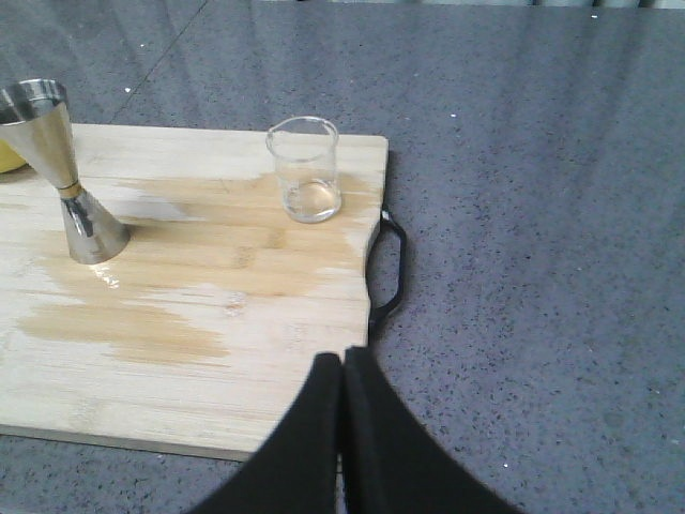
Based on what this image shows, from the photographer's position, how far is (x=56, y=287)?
1.145ft

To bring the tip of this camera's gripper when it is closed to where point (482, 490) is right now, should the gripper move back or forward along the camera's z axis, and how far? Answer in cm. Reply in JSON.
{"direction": "back", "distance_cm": 5.1}

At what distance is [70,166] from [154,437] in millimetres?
169

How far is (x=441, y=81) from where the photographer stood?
0.539 m

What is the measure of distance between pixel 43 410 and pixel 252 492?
277 mm

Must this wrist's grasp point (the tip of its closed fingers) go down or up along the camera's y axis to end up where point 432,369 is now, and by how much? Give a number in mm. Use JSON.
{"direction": "down", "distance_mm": 42}

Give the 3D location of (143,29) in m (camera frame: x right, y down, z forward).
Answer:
(-0.247, -0.264, 0.645)

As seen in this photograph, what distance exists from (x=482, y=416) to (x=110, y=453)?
20.4 cm

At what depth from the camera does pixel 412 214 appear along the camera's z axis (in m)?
0.407

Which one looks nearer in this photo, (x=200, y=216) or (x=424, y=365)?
(x=424, y=365)

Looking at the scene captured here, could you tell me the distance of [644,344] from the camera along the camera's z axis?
0.319m

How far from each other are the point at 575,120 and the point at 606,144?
0.040 metres

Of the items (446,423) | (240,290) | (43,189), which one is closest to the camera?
(446,423)

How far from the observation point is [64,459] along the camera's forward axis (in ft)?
0.933

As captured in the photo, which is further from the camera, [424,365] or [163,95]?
[163,95]

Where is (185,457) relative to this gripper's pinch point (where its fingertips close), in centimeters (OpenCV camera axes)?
(-8.7, 8.1, 16.5)

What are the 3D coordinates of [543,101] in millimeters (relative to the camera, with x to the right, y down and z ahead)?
(189, -139, 507)

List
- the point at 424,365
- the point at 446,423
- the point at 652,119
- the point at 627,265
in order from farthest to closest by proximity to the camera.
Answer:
1. the point at 652,119
2. the point at 627,265
3. the point at 424,365
4. the point at 446,423

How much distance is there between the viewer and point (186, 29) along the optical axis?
0.642 m

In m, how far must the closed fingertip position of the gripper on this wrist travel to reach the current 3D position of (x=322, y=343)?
0.195

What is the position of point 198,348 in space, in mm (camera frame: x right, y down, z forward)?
(-88, 61, 311)

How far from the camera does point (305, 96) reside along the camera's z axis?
0.531 m

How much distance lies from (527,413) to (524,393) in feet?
0.041

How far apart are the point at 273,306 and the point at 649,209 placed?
0.291 m

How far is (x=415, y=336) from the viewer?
329 millimetres

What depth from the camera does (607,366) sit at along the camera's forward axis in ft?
1.017
